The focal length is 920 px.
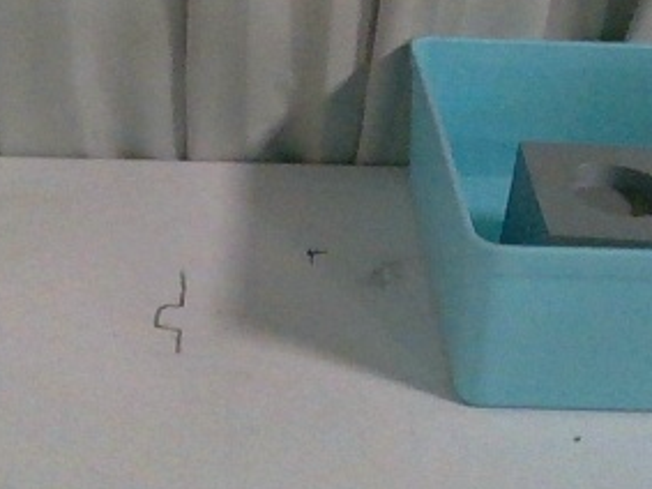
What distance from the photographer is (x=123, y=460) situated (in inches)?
17.15

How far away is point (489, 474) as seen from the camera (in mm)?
445

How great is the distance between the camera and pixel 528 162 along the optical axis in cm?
50.9

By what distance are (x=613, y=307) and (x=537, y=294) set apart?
0.037 meters

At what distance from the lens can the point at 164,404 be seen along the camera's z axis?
0.466m

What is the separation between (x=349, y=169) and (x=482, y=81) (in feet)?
0.371

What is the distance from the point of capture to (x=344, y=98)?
24.63 inches

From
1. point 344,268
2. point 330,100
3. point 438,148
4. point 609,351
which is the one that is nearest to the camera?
point 609,351

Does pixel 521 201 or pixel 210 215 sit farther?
pixel 210 215

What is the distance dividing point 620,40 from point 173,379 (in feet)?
1.231

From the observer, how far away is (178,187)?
626mm

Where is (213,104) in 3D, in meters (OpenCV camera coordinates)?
(-0.078, -0.096, 0.623)

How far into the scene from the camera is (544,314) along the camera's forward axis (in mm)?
433

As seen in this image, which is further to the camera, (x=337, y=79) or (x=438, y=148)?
(x=337, y=79)

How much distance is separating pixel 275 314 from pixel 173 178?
0.159 m

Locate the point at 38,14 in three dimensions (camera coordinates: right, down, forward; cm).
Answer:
(-18.6, -14.8, 57.2)

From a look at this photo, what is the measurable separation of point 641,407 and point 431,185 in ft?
0.519

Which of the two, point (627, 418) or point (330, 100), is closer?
point (627, 418)

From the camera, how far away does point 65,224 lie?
58.2 cm

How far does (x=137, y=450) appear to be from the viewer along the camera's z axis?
0.440 metres

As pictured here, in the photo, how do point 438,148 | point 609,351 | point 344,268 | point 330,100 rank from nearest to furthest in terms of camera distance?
point 609,351
point 438,148
point 344,268
point 330,100

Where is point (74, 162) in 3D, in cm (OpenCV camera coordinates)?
(-18.1, -5.9, 64.7)

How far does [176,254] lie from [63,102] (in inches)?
5.74
